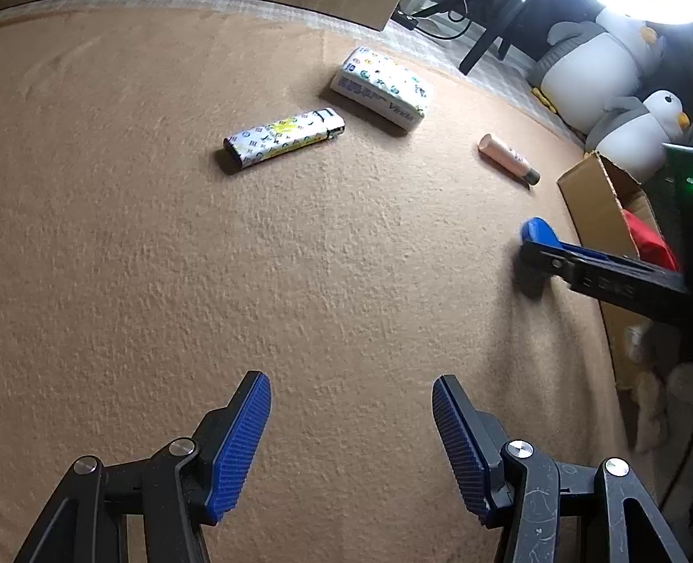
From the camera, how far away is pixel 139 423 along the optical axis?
0.423 ft

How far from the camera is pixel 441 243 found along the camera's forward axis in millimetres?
241

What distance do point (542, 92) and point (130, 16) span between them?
2.119 feet

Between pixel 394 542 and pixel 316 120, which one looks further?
pixel 316 120

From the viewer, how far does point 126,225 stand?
0.521ft

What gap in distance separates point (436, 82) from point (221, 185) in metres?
0.285

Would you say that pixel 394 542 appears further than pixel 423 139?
No

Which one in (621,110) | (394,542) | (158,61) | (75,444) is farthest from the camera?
(621,110)

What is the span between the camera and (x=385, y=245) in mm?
220

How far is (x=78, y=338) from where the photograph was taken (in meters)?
0.130

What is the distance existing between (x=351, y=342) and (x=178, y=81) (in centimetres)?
22.1

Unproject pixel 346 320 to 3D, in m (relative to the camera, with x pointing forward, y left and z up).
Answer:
(0.190, 0.000, -0.021)

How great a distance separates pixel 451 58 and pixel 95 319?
50.5 centimetres

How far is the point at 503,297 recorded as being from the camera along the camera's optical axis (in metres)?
0.247

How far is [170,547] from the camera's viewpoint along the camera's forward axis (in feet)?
0.144

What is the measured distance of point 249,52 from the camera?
244 mm

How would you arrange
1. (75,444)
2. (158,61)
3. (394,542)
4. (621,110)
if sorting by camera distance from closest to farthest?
(75,444) < (394,542) < (158,61) < (621,110)

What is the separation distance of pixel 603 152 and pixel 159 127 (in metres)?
0.611

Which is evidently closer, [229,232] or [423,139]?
[229,232]

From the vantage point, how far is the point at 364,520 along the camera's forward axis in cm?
15.0

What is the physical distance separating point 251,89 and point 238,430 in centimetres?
23.6

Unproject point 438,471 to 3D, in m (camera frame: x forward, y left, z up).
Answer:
(0.175, -0.052, -0.109)

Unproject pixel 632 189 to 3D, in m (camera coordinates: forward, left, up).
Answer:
(0.386, -0.434, 0.138)
